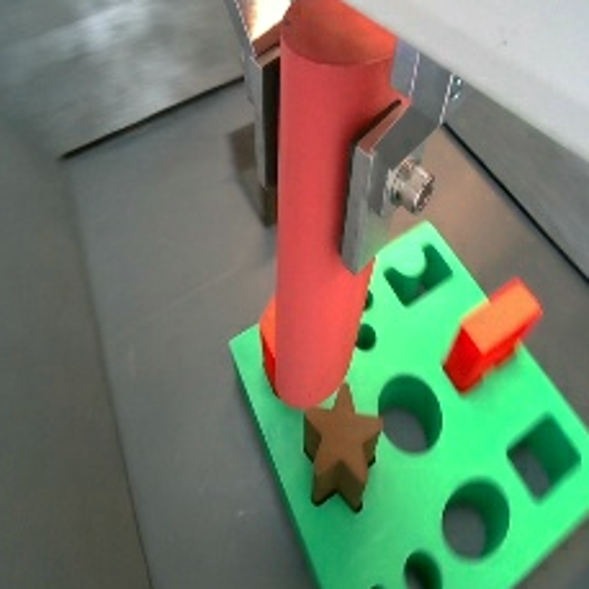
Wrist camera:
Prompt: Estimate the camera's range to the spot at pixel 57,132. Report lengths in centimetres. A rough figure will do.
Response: The camera is 54 cm from the spot at pixel 57,132.

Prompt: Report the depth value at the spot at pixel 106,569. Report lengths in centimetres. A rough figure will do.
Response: 30 cm, roughly.

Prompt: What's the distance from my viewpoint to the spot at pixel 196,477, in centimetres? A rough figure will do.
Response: I'd say 36 cm.

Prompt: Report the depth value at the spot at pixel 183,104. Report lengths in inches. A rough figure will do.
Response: It's roughly 24 in from the lens.

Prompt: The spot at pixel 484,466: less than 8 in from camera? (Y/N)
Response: N

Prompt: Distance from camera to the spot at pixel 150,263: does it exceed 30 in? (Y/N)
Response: N

